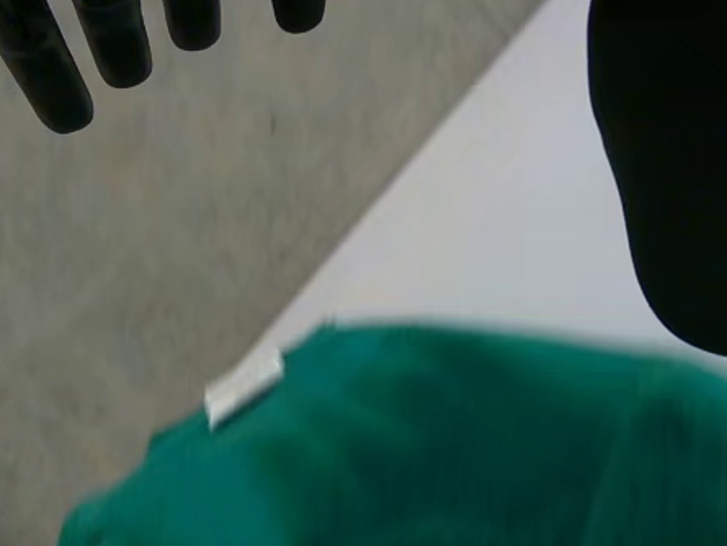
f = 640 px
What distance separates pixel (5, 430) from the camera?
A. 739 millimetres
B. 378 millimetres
B.
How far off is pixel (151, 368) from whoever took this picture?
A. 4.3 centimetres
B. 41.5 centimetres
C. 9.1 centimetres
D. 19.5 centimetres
B.
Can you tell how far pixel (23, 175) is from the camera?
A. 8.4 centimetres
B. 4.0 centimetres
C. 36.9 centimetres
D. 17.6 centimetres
C.
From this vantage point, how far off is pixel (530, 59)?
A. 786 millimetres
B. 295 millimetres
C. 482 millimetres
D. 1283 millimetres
C.
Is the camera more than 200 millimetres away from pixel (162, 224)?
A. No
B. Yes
B.
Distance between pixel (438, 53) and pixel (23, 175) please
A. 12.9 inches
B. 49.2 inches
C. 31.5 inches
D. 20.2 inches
A.
